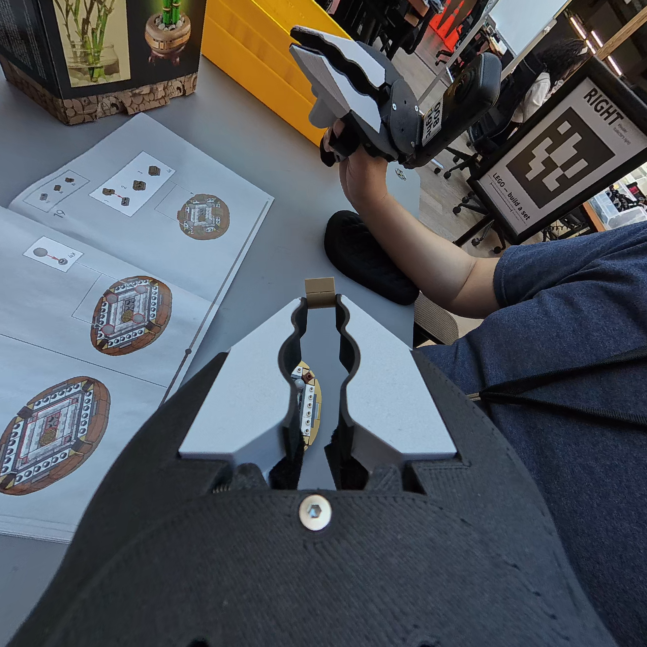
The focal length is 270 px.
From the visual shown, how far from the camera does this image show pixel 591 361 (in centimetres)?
25.5

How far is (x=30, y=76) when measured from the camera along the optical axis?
0.798ft

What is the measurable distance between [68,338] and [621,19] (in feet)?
25.043

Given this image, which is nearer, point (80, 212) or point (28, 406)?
point (28, 406)

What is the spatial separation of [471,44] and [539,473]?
21.755 ft

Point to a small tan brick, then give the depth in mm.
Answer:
[319,291], 148 mm

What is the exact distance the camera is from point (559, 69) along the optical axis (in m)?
2.206

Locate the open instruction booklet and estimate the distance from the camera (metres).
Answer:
[140, 245], 0.259 metres

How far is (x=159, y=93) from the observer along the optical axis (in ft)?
1.077

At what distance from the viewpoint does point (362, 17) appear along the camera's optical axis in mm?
1808

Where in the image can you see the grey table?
(280, 168)

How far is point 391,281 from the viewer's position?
1.375 ft

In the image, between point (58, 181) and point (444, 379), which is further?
point (58, 181)

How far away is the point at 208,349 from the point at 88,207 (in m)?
0.167

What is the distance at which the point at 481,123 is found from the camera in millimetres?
2668

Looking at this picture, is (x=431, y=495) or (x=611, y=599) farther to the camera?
(x=611, y=599)

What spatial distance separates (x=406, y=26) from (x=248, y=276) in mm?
1775

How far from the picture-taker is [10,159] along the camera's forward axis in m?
0.232

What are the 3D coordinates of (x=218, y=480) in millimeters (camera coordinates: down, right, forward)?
(35, -23, 60)

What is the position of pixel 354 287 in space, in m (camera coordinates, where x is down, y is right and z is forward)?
(-0.053, 0.045, 0.399)
